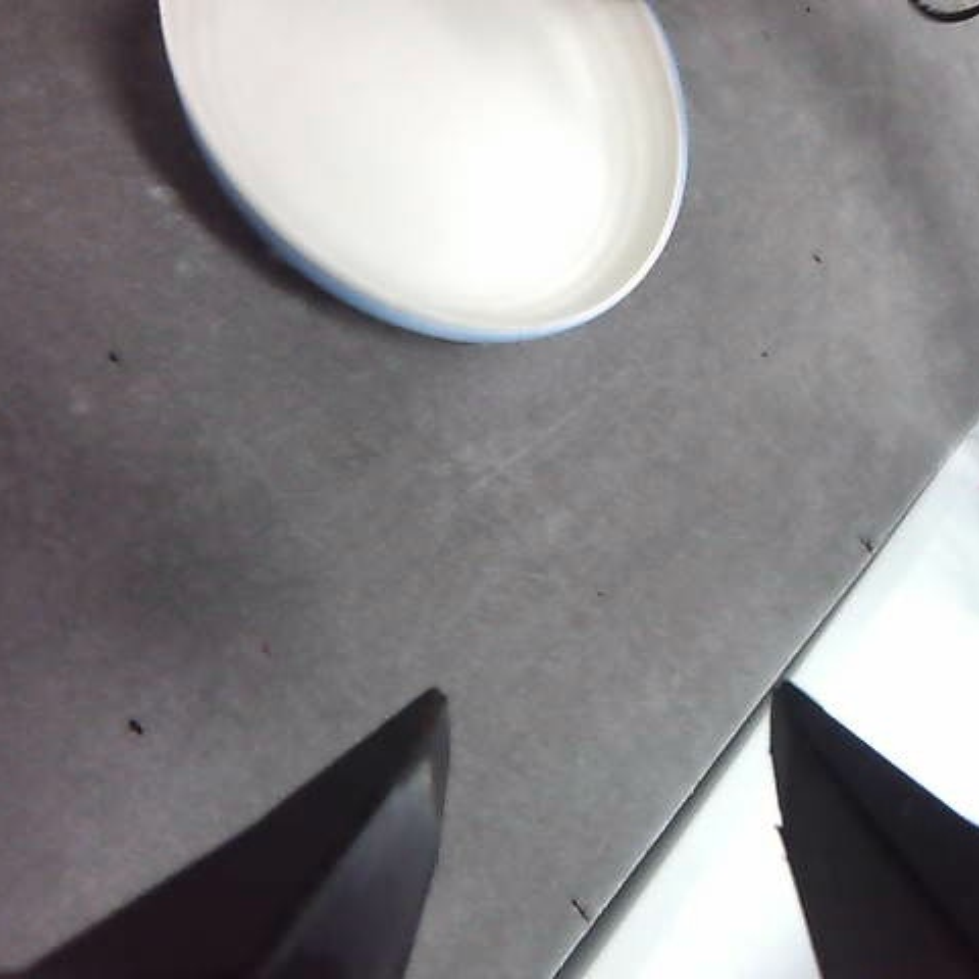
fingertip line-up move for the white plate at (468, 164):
2.5 inches to the left, then 2.5 inches up.
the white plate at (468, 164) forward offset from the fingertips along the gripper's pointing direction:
12.7 inches.
